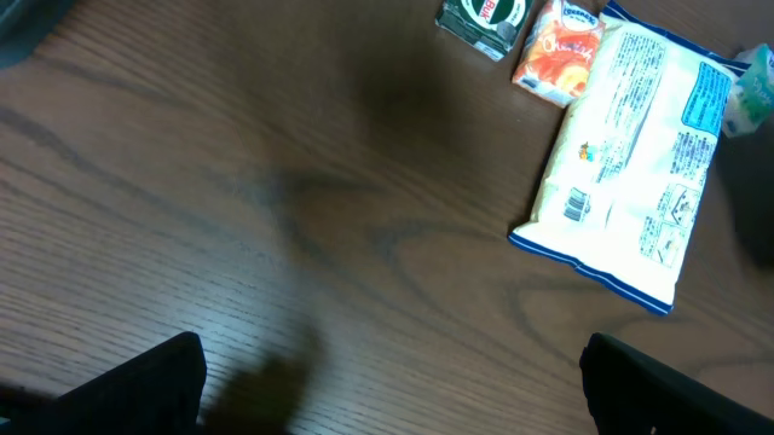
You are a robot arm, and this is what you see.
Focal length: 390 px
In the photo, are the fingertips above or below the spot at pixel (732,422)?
above
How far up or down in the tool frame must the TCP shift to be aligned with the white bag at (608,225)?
2.4 inches down
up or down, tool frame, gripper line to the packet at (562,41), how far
2.5 inches up
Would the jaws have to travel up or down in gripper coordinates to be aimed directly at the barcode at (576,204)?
down
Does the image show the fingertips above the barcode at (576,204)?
no
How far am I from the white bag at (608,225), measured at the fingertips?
10.2 inches
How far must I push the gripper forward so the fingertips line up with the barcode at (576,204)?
7.8 inches
